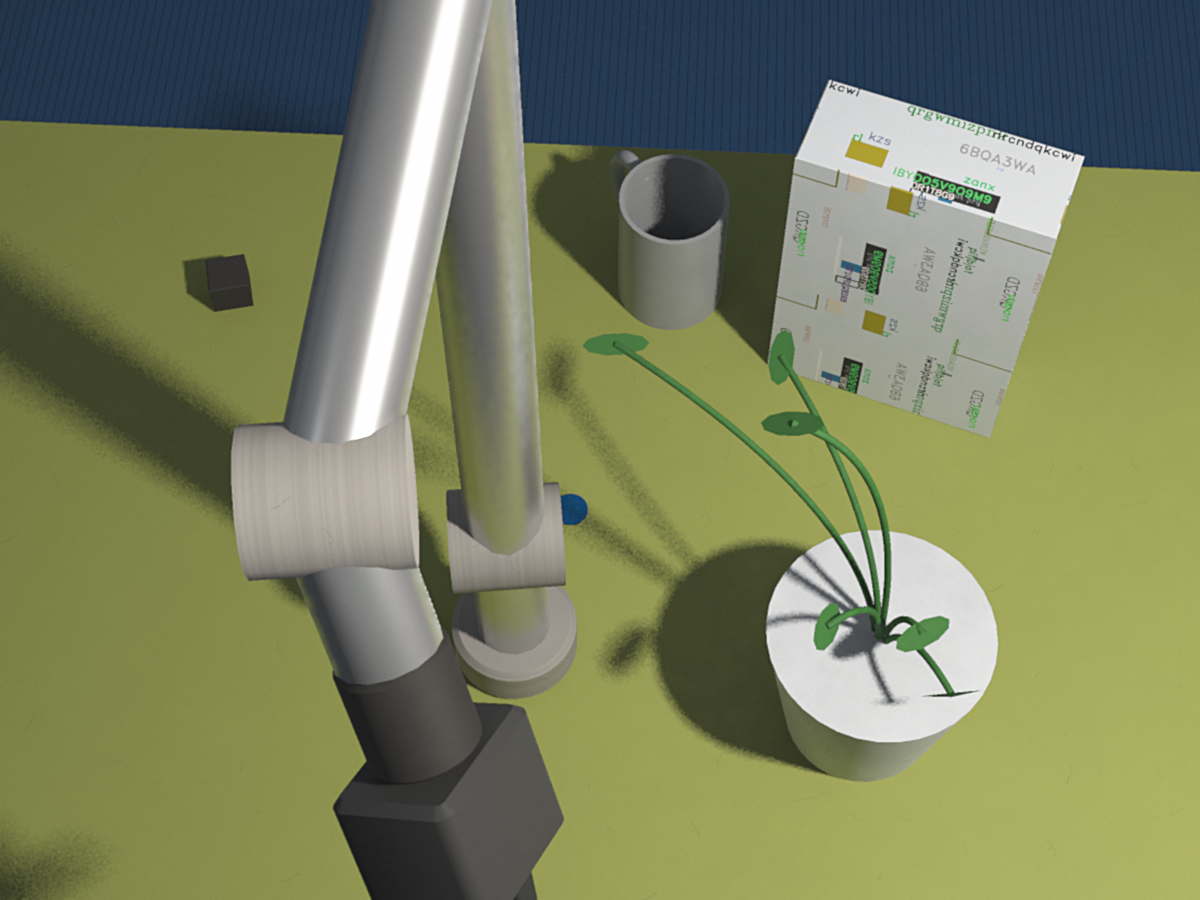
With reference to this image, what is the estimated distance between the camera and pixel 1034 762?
4.062 ft

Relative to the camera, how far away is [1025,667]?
1.27 metres

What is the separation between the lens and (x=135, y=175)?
1.45 metres

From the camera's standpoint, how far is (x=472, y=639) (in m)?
1.24

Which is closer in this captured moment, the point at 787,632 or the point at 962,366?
the point at 787,632

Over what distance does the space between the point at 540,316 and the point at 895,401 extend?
244mm

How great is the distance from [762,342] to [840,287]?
12.6 cm

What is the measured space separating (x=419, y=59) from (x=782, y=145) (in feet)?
6.18

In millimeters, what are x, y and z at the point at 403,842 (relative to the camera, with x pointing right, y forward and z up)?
(-76, 795, -151)

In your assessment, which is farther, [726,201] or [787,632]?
[726,201]

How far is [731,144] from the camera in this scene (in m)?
2.59

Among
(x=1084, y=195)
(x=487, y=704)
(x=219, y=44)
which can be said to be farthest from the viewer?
(x=219, y=44)

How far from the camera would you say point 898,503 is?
1.32m

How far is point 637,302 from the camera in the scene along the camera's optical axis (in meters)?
1.37

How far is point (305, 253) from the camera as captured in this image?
55.82 inches

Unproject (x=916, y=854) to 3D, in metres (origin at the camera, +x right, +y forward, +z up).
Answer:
(0.186, 1.211, -0.237)

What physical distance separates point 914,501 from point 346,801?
0.61 m
